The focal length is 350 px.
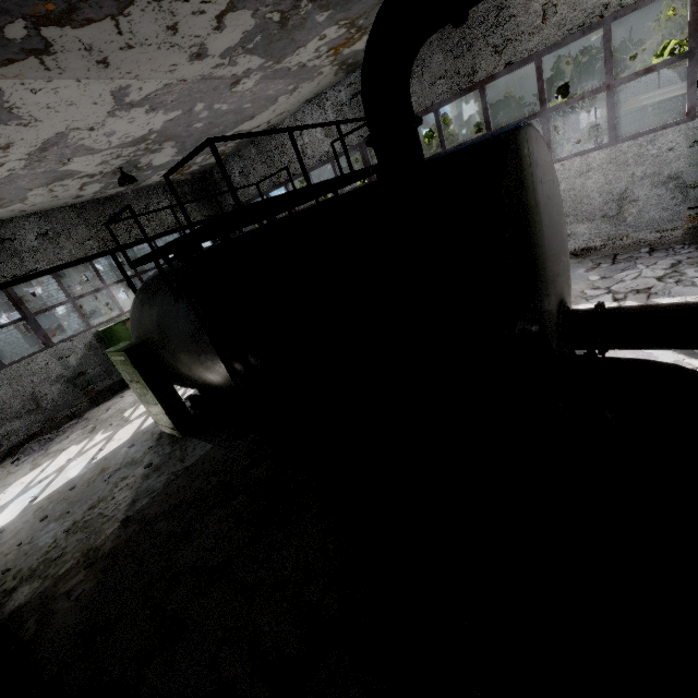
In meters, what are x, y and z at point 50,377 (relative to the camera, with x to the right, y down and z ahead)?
(-10.67, 1.03, 12.48)

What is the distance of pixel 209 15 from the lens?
556 cm

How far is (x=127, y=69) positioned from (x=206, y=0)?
201 centimetres

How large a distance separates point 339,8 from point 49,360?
13872 mm

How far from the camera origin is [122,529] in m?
6.10

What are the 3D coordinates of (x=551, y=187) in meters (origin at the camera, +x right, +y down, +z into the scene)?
(2.65, -2.12, 4.58)

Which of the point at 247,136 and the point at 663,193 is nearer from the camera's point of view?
the point at 247,136

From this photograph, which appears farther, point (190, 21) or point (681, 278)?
point (681, 278)

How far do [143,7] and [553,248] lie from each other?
6529 millimetres

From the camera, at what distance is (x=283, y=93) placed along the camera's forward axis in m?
10.1

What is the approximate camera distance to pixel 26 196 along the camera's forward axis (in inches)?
409

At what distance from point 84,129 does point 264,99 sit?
15.7 feet

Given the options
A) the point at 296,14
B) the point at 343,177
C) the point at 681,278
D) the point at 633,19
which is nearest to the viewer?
the point at 343,177

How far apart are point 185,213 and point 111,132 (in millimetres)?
6045

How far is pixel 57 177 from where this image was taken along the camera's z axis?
980cm

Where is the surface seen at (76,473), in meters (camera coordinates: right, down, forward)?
(-6.79, 3.12, 8.71)

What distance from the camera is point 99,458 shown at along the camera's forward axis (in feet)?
29.7

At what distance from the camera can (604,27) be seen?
7.39m

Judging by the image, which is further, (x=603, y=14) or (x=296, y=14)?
(x=603, y=14)

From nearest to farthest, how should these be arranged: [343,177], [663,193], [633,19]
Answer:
1. [343,177]
2. [663,193]
3. [633,19]

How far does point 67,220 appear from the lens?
12883 mm

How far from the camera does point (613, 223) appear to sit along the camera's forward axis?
8.94 m

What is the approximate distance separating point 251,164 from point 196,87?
7232 millimetres
